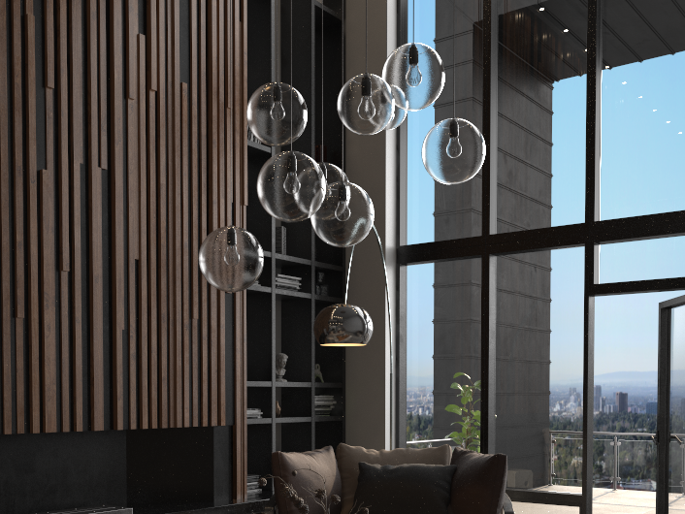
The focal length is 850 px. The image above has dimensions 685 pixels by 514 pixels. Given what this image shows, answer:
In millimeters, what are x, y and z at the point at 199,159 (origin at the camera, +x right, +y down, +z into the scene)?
(-992, -657, 6108)

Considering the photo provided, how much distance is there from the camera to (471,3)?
7.56m

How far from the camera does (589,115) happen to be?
669 cm

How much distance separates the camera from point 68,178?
5.20 metres

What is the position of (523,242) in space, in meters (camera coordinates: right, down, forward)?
(1.42, -0.10, 6.85)

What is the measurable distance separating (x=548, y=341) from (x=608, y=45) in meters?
2.23

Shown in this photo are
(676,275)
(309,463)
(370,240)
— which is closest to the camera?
(309,463)

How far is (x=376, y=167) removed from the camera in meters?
7.58

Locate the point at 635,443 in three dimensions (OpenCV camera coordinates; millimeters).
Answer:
(3734, 2353, 10644)

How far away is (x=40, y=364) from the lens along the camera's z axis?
4.86 m

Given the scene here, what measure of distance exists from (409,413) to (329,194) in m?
4.51

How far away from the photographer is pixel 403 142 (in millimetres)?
7719

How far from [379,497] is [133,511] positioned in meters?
1.63

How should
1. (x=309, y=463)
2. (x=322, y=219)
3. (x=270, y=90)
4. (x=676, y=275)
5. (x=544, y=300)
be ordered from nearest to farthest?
(x=322, y=219), (x=270, y=90), (x=309, y=463), (x=676, y=275), (x=544, y=300)

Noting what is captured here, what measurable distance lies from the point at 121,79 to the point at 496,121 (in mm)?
3100

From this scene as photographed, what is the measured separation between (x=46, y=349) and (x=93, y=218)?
34.4 inches

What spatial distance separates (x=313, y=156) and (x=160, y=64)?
185 cm

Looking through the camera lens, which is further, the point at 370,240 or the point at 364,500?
the point at 370,240

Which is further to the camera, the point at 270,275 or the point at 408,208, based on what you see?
the point at 408,208

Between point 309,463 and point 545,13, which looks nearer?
point 309,463

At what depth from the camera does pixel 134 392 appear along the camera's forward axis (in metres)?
5.36

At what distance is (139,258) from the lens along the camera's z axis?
5.54 meters

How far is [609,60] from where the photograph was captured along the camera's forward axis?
677 cm
